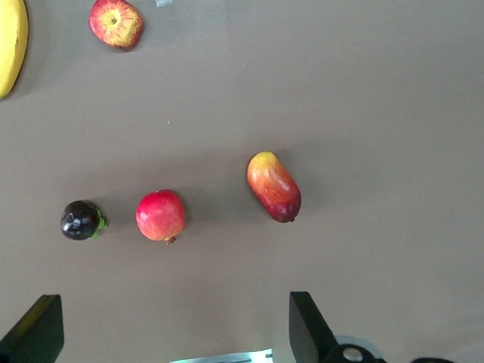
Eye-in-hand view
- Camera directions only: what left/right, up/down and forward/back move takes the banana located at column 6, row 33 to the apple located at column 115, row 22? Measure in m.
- Right: 0.166 m, up: 0.005 m, back: 0.030 m.
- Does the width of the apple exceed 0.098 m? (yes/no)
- No.
